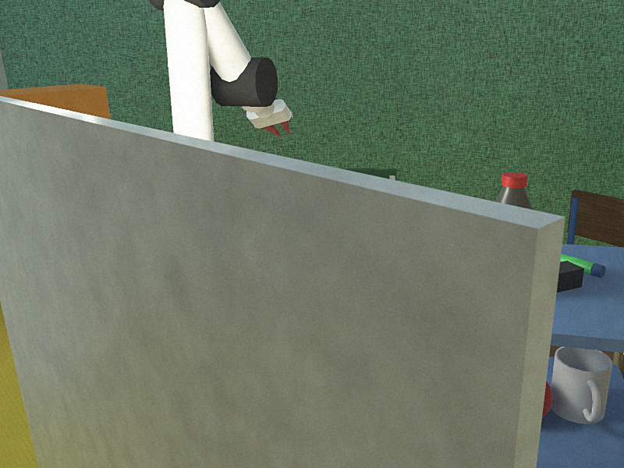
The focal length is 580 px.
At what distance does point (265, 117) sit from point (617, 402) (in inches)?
34.80

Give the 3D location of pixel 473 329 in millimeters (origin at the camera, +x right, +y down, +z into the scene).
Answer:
(68, 40, 242)

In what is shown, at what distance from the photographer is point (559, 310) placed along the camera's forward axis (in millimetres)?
719

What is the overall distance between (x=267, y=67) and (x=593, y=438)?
86.3cm

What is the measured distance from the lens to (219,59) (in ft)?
3.65

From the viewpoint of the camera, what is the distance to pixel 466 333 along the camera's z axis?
0.807 feet

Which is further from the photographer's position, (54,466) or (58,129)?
(54,466)

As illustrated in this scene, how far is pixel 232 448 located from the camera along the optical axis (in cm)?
45.7

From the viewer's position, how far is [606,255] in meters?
0.89

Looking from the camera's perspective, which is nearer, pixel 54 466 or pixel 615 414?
pixel 615 414

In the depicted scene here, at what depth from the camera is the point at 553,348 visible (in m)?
1.06

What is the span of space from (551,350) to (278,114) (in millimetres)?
757

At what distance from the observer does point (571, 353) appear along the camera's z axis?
0.88 m

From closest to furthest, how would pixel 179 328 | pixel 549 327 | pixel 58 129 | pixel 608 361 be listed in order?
pixel 549 327 → pixel 179 328 → pixel 58 129 → pixel 608 361

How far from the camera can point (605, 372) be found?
0.81m

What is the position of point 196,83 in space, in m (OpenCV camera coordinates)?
(-0.211, -0.275, 1.057)

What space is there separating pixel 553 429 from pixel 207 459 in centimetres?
54.6

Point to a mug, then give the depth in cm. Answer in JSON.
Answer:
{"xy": [580, 385], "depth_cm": 81.5}
